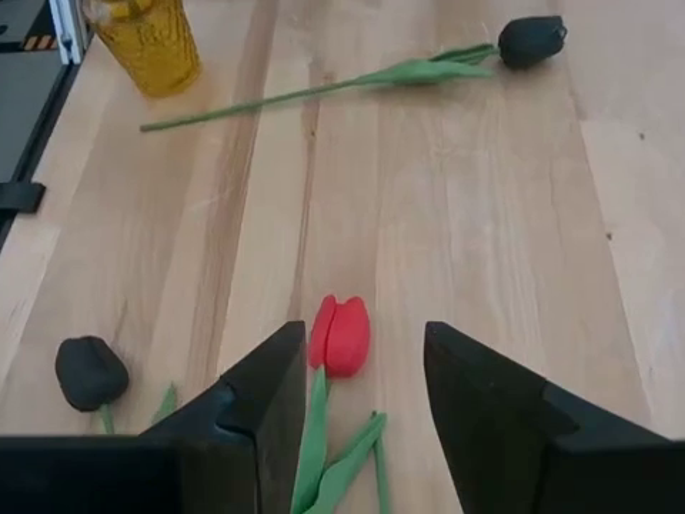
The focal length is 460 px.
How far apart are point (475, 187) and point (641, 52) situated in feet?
0.585

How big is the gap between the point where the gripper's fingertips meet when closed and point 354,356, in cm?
14.1

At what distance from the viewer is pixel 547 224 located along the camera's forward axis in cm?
29.6

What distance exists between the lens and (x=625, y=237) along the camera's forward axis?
0.939 feet

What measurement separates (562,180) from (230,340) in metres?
0.239

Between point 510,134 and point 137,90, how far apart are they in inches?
12.29

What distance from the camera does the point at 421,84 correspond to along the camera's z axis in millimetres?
363

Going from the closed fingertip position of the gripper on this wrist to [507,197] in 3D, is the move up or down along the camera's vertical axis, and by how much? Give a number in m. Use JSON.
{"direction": "up", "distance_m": 0.058}

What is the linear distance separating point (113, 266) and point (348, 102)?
0.214 m

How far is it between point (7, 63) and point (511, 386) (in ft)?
7.621

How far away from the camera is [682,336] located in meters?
0.256

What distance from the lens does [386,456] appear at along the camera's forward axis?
0.243m

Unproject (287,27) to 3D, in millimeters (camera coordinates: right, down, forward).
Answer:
(-50, -206, 414)

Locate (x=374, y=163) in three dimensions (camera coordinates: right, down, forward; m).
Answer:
(0.023, -0.067, 0.332)

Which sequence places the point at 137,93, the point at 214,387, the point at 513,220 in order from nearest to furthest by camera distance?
the point at 214,387 → the point at 513,220 → the point at 137,93

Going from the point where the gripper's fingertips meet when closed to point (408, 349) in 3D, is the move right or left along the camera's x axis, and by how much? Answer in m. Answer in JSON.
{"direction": "right", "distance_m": 0.032}

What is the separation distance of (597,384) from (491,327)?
6.0 centimetres

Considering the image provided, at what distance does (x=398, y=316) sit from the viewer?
278 mm

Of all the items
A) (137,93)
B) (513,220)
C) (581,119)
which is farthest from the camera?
(137,93)

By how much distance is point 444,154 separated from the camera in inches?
12.96

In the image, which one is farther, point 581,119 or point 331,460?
point 581,119

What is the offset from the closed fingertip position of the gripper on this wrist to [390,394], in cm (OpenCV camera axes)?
(2.0, 5.8, 14.8)

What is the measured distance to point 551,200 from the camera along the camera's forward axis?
304 mm

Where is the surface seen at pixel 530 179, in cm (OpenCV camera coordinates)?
(12.5, -5.2, 31.3)

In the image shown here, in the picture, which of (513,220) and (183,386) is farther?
(513,220)

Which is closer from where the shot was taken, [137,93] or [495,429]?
[495,429]

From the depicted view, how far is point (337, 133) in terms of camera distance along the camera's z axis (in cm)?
34.9
